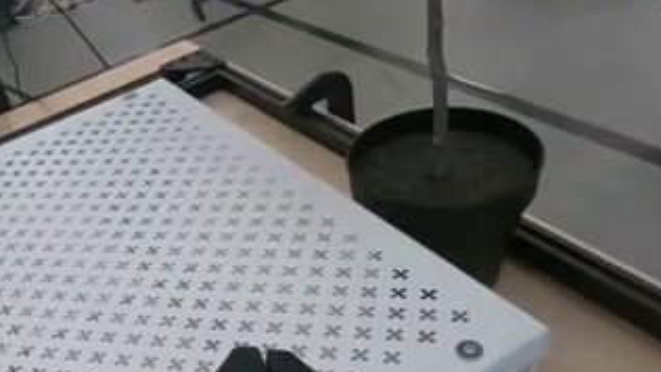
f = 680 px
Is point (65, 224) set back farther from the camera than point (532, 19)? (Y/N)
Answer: N.
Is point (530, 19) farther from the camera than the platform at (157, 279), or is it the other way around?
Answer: Point (530, 19), it's more distant.
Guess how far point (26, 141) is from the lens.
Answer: The depth is 41.3 cm.
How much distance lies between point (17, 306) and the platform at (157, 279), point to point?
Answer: Just about 6.5 cm.
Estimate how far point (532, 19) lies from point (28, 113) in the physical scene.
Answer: Best guess: 274.6 cm.
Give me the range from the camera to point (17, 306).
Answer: Around 28.2 cm.
